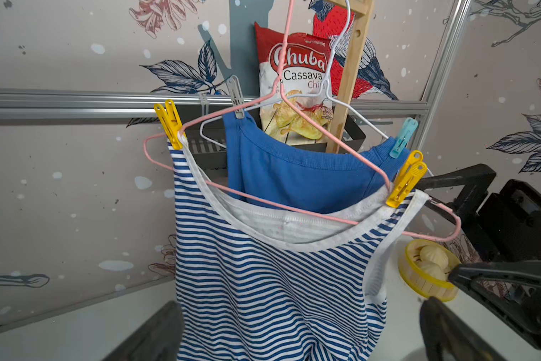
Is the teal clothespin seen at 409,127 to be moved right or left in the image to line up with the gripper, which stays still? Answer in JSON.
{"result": "left"}
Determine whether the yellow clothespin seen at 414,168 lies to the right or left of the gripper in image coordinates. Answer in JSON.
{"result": "right"}
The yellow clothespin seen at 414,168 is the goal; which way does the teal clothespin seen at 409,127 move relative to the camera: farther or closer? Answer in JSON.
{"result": "closer"}
